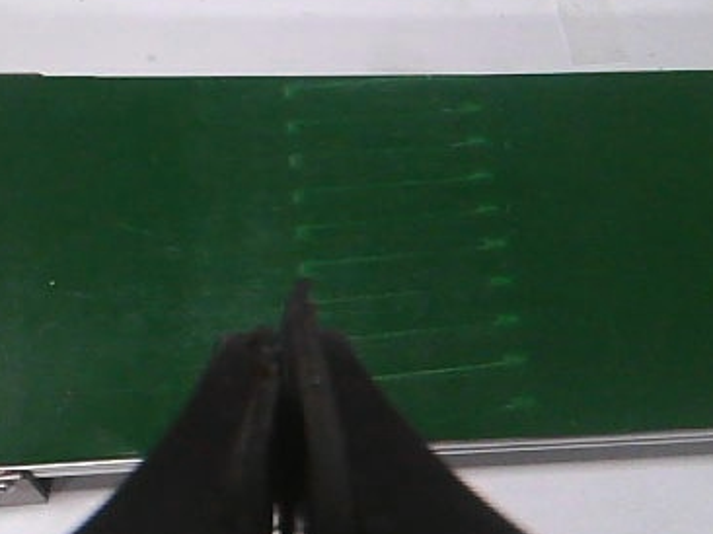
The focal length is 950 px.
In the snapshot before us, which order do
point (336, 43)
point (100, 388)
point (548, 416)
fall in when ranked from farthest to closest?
point (336, 43) > point (548, 416) > point (100, 388)

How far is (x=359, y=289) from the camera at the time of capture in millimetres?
357

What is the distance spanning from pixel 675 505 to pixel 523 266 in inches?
5.05

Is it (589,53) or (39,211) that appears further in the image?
(589,53)

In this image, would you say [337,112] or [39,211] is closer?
[39,211]

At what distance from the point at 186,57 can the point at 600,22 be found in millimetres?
216

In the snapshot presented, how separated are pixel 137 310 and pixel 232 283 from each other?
36mm

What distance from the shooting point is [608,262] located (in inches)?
14.88

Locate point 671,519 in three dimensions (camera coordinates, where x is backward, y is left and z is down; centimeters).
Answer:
(-41.8, -12.7, 10.2)

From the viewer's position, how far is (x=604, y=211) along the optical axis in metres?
0.385

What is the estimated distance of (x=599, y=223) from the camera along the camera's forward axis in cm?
38.3

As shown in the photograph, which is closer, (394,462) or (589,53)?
(394,462)

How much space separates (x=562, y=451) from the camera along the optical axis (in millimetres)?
409

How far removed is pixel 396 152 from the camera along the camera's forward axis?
378 mm

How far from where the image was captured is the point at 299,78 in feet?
1.251

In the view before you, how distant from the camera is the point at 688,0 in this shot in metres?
0.515

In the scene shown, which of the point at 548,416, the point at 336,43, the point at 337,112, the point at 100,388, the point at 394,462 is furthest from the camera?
the point at 336,43

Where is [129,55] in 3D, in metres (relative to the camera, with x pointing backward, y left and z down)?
(-0.444, 0.108, -0.101)

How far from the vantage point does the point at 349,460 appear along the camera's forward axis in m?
0.081

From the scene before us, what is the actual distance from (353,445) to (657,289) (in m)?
0.315

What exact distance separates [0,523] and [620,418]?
234 mm

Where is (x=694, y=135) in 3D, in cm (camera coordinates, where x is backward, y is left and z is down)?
(-40.4, -13.8, -5.5)

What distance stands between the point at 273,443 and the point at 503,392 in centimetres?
26.0
